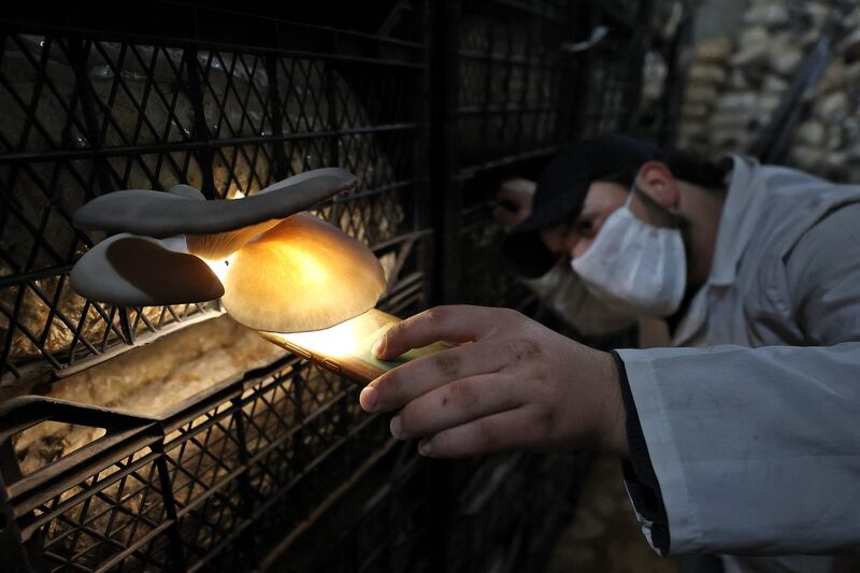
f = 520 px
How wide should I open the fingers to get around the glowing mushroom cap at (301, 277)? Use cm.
8.5 centimeters

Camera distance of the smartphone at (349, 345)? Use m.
0.288 meters

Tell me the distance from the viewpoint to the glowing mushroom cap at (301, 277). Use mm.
279 millimeters

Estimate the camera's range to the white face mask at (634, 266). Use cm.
62.8 centimeters

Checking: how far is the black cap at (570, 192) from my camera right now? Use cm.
64.2 centimeters

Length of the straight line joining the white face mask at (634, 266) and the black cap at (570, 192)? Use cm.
11.8 centimeters

